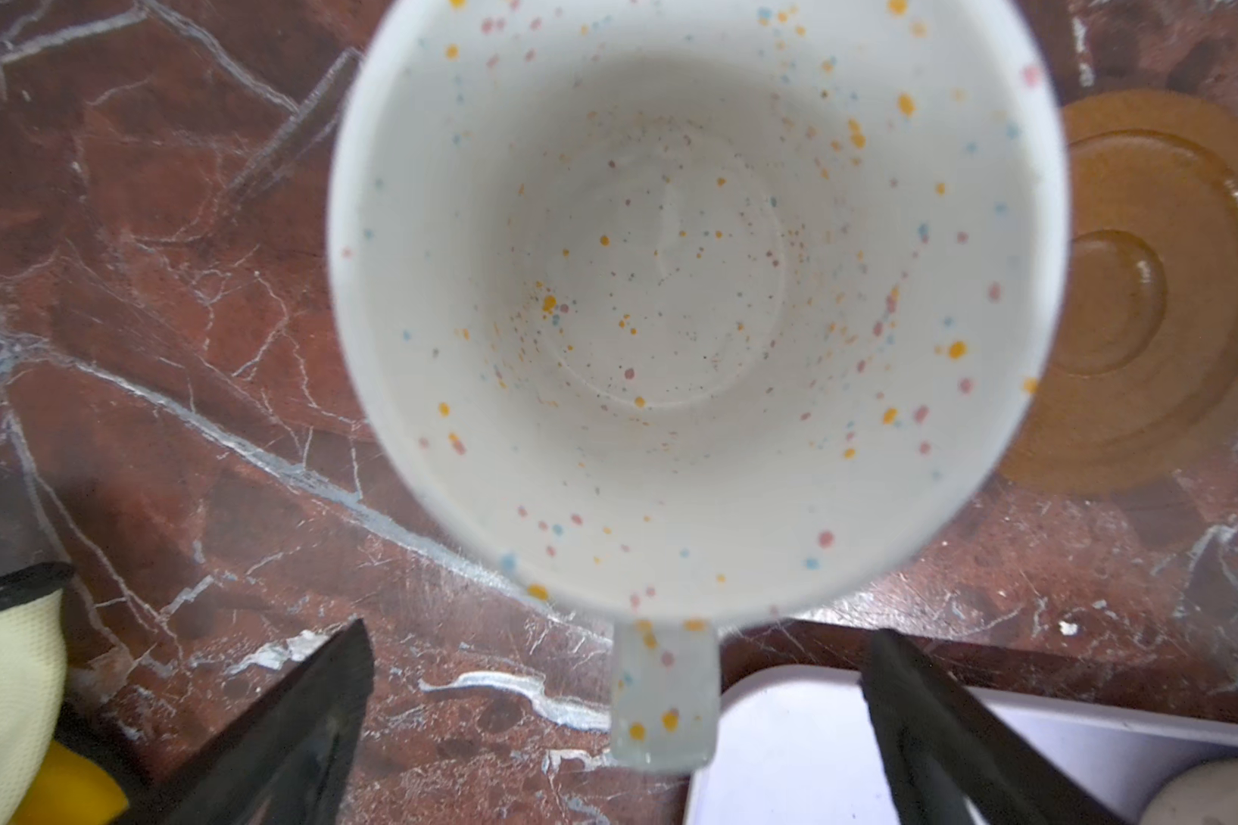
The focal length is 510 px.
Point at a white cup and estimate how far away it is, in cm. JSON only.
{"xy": [701, 173], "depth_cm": 14.1}
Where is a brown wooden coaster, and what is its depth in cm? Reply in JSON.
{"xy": [1190, 262], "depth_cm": 14.8}
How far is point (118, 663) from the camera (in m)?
0.192
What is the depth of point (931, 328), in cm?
7.5
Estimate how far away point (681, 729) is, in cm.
8.0
